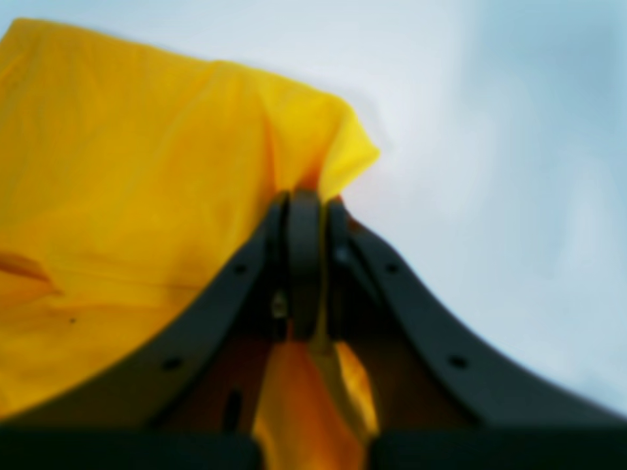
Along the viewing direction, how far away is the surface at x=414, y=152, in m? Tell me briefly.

The z-distance from the camera to the surface at x=414, y=152 is 0.132m.

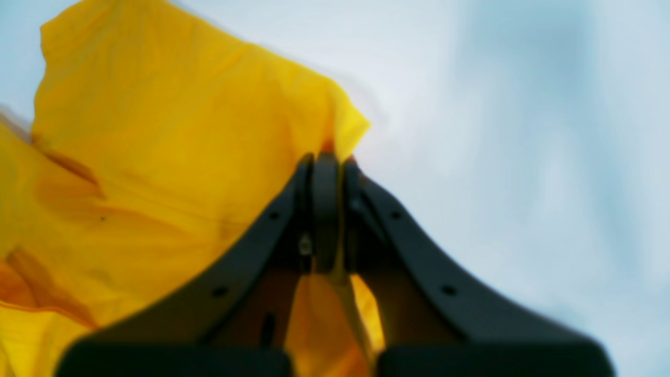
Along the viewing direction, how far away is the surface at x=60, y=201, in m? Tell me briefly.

The z-distance from the camera to the surface at x=60, y=201 is 0.147m.

